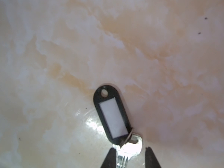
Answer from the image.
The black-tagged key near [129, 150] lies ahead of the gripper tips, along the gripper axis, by 1cm.
